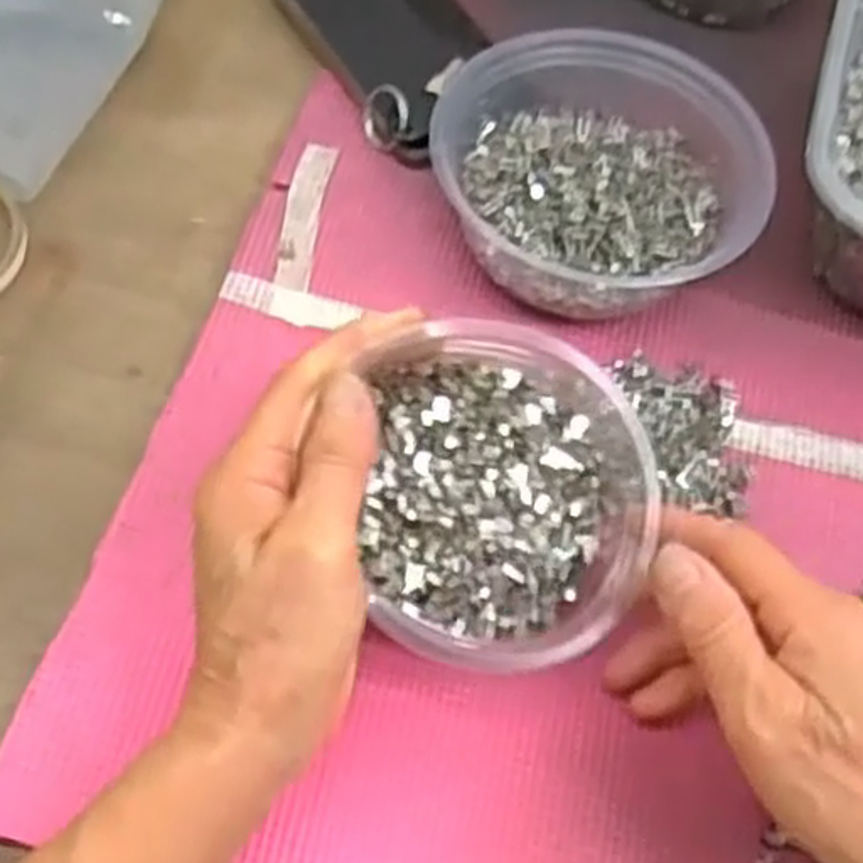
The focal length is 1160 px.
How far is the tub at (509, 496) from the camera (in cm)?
39.6
